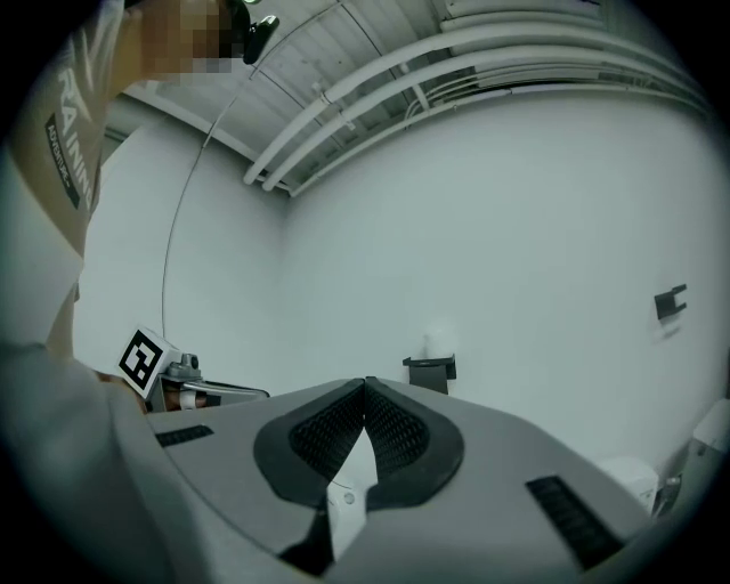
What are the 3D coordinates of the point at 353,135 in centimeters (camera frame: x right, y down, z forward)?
(-12.3, -143.4, 126.8)

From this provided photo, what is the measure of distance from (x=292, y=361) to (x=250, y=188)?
59.29 inches

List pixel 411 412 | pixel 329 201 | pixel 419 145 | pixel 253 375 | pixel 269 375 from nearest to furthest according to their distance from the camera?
pixel 411 412
pixel 419 145
pixel 253 375
pixel 269 375
pixel 329 201

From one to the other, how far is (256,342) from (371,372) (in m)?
0.852

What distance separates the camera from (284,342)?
1.120 m

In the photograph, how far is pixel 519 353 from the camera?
45.8cm

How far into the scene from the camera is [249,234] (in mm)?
1192

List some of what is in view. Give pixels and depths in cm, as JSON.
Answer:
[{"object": "roll", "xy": [437, 341], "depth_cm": 53.9}]

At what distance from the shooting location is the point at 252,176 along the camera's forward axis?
3.725 ft

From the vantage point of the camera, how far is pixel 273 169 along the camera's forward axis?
4.372 ft

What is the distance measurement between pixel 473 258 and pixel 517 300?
228 millimetres

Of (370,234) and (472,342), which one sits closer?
(472,342)

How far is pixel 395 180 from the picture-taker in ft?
2.999

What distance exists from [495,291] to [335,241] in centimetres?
89.4

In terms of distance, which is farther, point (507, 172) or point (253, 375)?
point (253, 375)

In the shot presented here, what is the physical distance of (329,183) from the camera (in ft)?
4.217

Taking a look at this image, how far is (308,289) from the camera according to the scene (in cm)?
109.7

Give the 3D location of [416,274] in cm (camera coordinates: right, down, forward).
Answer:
(21.9, -7.1, 73.0)
